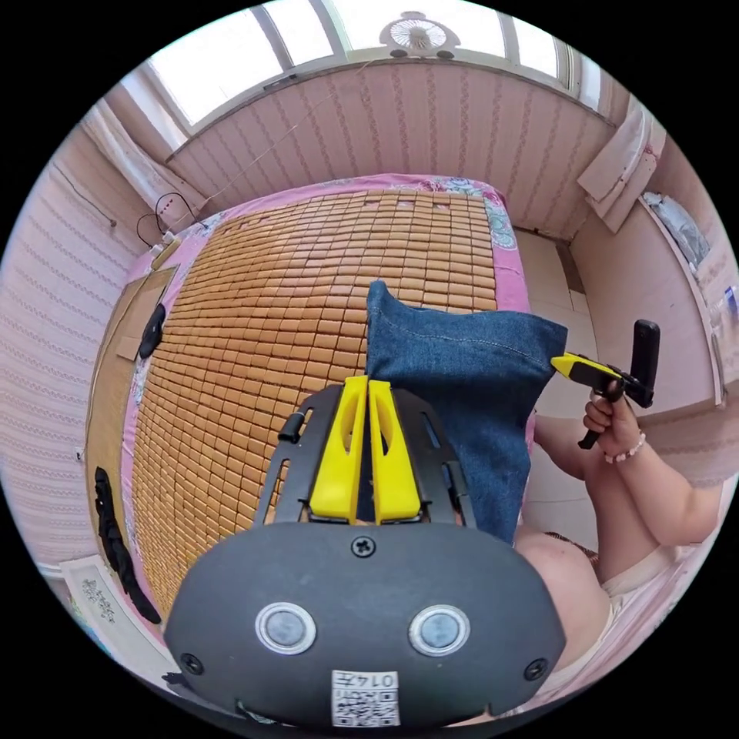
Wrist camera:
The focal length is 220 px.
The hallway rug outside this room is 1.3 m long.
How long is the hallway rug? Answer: The hallway rug is 1.3 m long.
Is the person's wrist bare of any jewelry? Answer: No, there is a beaded bracelet on it.
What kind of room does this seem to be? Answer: It looks like a bedroom with striped wallpaper and a wide window.
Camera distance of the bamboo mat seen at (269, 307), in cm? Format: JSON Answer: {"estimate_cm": 41.4}
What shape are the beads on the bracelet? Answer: Small and rounded
